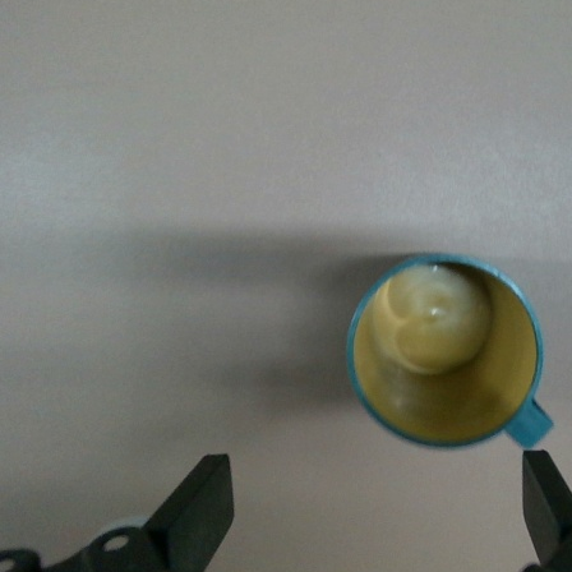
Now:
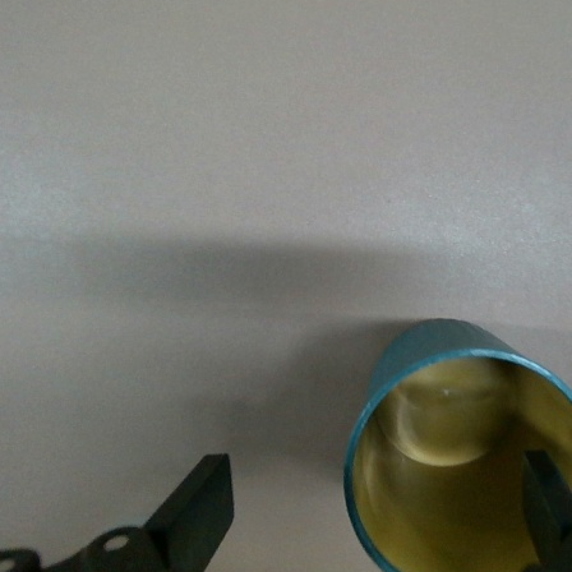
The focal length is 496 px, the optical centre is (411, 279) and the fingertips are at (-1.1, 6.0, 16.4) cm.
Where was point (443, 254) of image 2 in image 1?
[424, 198]
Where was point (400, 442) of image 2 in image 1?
[398, 359]
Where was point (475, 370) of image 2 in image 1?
[456, 292]
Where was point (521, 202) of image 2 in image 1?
[490, 152]
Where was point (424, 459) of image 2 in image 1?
[418, 369]
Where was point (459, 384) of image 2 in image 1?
[442, 305]
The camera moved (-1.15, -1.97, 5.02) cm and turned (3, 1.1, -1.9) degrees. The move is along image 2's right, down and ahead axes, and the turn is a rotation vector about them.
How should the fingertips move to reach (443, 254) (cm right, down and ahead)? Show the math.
Same point in image 1: (424, 198)
Lens distortion: small
Corrected for the turn = (424, 198) rotated by (-3, -1.1, 1.9) degrees = (417, 225)
Disparity in y = 225 − 254 = -29 px
Pixels from centre = 225 − 279 = -54 px
Depth = (focal length × move down − pixels from centre × move ahead) / disparity = (496 × (-1.97) − (-54) × 5.02) / (-29) = (-977.12 − (-271.08)) / (-29) = -706.04 / (-29) = 24.3 cm
Right of the camera = (x − centre x) × depth / focal length = (443 − 411) × 24.3 / 496 = 1.6 cm
Down from the camera = (y − centre y) × depth / focal length = (254 − 279) × 24.3 / 496 = -1.2 cm
Offset = (right, down, depth) − fingertips = (1.6, -1.2, 24.3) − (-1.1, 6.0, 16.4) = (2.7, -7.2, 7.9) cm
Would closing now pinch that exact spot? no
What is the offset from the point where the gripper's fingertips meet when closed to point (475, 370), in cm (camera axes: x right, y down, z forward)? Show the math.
Same point in image 1: (456, 292)
Lens distortion: small
Corrected for the turn = (456, 292) rotated by (-3, -1.1, 1.9) degrees = (446, 319)
Disparity in y = 319 − 370 = -51 px
Pixels from centre = 319 − 279 = 40 px
Depth = (focal length × move down − pixels from centre × move ahead) / disparity = (496 × (-1.97) − 40 × 5.02) / (-51) = (-977.12 − 200.8) / (-51) = -1177.92 / (-51) = 23.1 cm
Right of the camera = (x − centre x) × depth / focal length = (475 − 411) × 23.1 / 496 = 3.0 cm
Down from the camera = (y − centre y) × depth / focal length = (370 − 279) × 23.1 / 496 = 4.2 cm
Offset = (right, down, depth) − fingertips = (3.0, 4.2, 23.1) − (-1.1, 6.0, 16.4) = (4.1, -1.8, 6.7) cm
Would closing now pinch that exact spot? no
